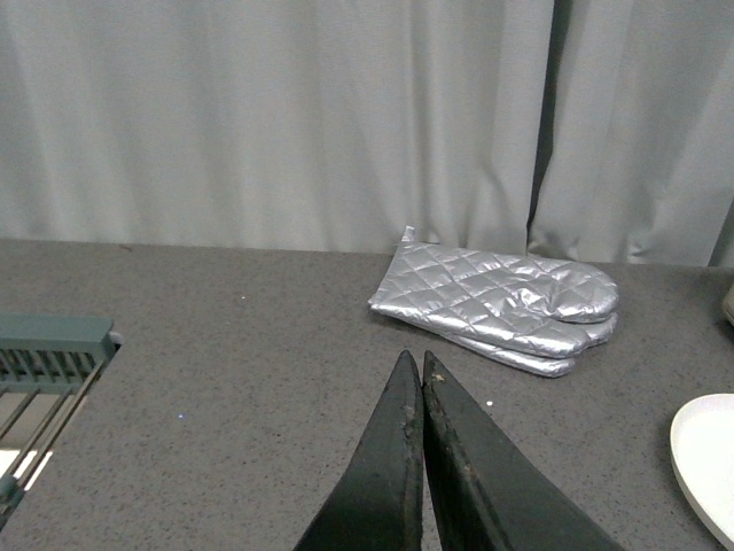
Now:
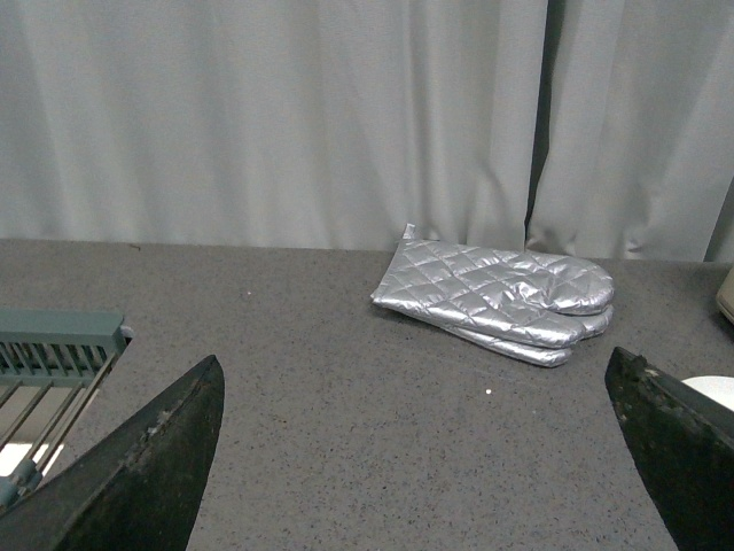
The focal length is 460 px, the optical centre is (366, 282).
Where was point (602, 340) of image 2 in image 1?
[606, 348]
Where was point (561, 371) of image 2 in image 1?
[564, 381]
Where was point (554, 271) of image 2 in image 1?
[557, 277]
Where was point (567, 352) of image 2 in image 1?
[570, 363]
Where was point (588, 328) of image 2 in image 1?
[592, 337]
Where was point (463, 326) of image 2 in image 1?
[464, 334]
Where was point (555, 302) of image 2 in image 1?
[558, 310]
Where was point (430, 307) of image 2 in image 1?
[430, 314]
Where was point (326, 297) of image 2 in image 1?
[322, 302]
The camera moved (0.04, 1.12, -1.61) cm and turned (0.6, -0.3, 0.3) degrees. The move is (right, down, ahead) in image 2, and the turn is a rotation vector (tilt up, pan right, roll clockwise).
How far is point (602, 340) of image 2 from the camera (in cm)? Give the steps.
In image 1: (606, 348)
Lens distortion: small
Corrected for the turn = (606, 348) rotated by (-0.6, 0.3, -0.3) degrees = (610, 352)
Shift in y = 352 - 340 = 12 px
Pixels from centre = 352 - 282 = 70 px
Depth = (focal length × move down - pixels from centre × move ahead) / shift = (460 × 1.12 - 70 × (-1.61)) / 12 = (515.2 - (-112.7)) / 12 = 627.9 / 12 = 52.3 cm
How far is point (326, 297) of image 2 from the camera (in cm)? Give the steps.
In image 1: (322, 302)
Lens distortion: small
Corrected for the turn = (322, 302) rotated by (-0.6, 0.3, -0.3) degrees = (325, 307)
Shift in y = 307 - 297 = 10 px
Pixels from centre = 307 - 282 = 25 px
Depth = (focal length × move down - pixels from centre × move ahead) / shift = (460 × 1.12 - 25 × (-1.61)) / 10 = (515.2 - (-40.25)) / 10 = 555.45 / 10 = 55.5 cm
